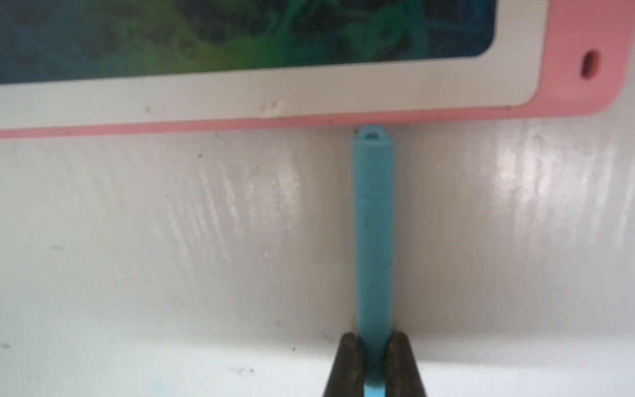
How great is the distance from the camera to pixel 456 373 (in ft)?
0.325

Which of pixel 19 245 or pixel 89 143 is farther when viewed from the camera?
pixel 19 245

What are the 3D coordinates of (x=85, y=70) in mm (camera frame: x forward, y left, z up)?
(73, 45, 24)

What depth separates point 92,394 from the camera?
0.433 feet

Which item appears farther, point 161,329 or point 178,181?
point 161,329

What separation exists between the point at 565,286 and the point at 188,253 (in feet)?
0.309

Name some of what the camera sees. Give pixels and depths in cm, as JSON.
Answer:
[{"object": "held blue stylus", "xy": [374, 226], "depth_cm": 7.5}]

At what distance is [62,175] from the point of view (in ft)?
0.293

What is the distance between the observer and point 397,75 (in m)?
0.062

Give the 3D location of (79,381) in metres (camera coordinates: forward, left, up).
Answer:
(0.130, 0.074, -0.053)

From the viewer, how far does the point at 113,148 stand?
0.083 metres

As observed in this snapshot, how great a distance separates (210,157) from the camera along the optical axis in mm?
80

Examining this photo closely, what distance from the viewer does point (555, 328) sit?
0.084 meters

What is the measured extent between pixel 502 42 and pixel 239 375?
0.367 ft

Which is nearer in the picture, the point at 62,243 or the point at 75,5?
the point at 75,5

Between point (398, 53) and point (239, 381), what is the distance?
10.3 cm

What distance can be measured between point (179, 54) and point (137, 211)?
4.0 cm

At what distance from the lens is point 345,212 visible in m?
0.081
